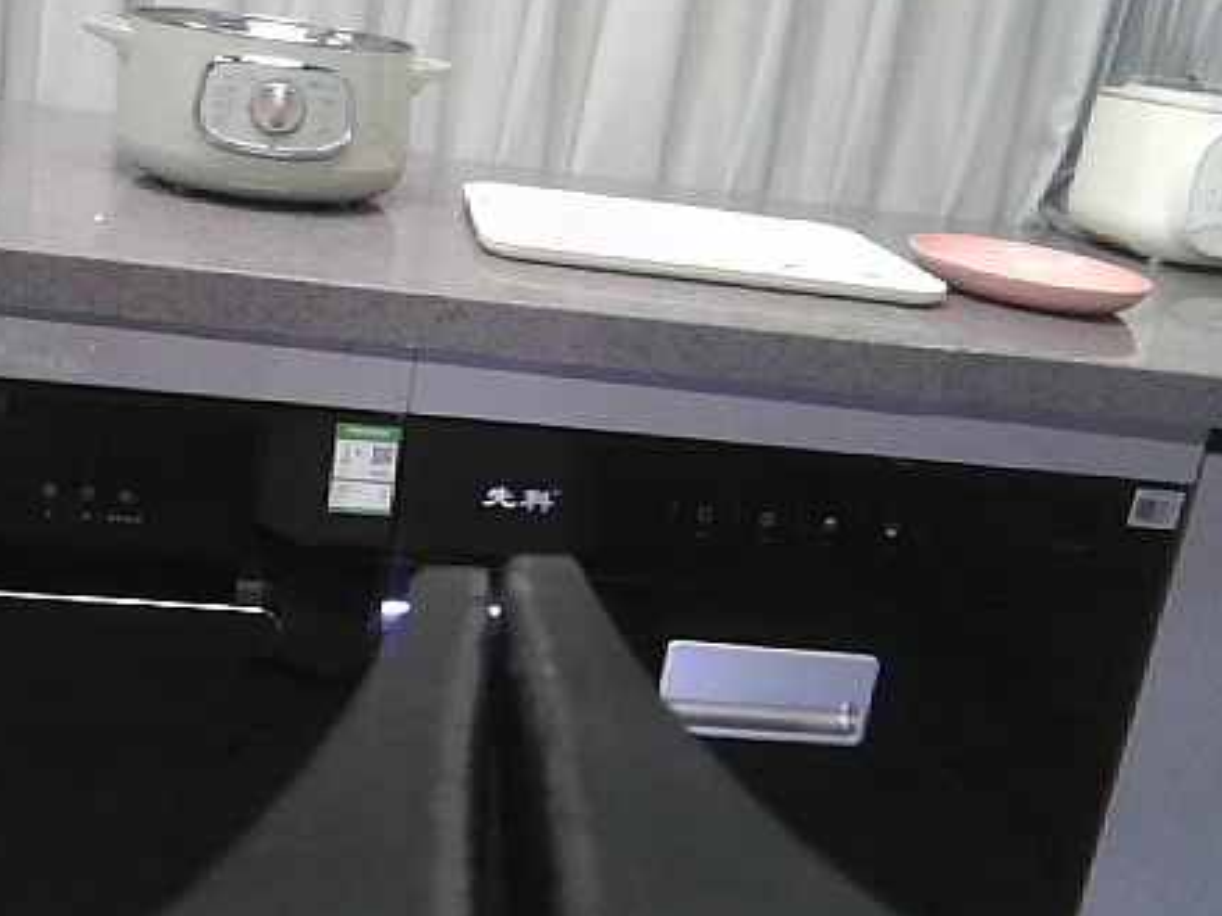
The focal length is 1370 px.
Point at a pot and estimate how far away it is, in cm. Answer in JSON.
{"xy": [235, 104], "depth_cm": 104.5}
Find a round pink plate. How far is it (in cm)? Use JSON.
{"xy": [997, 268], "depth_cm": 112.5}
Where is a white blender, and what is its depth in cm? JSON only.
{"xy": [1201, 146], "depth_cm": 139.7}
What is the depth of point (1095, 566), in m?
1.030
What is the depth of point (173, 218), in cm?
101.5
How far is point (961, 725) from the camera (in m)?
1.053
